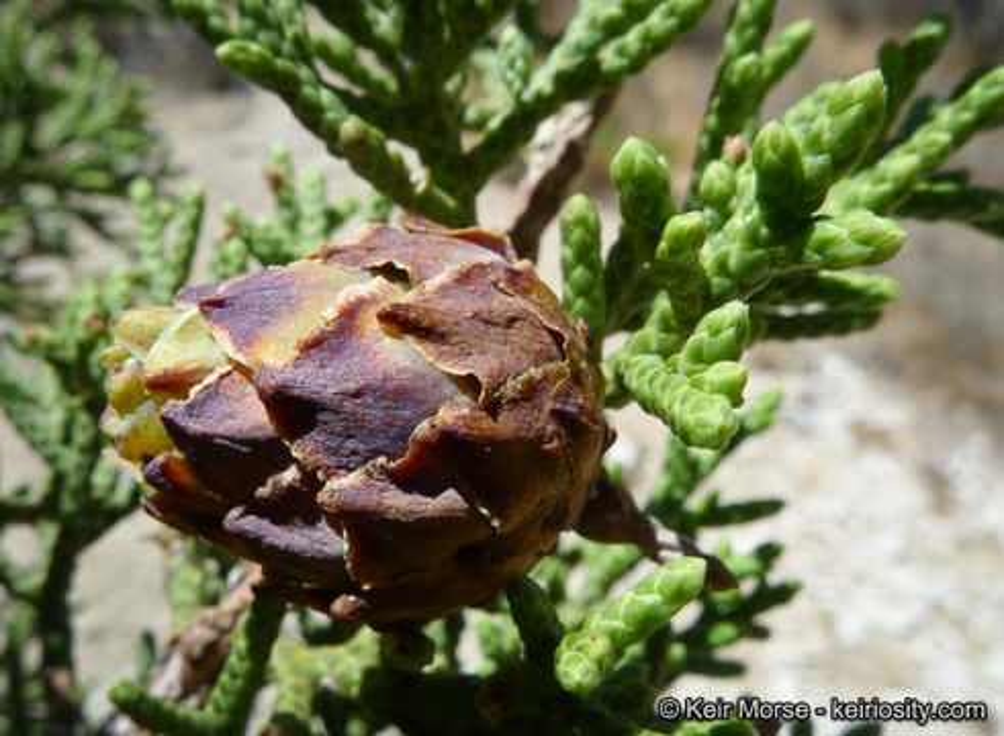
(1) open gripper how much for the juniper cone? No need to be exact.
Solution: 12 millimetres
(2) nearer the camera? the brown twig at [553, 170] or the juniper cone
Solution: the juniper cone
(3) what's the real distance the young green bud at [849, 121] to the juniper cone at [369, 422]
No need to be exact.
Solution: 19 millimetres
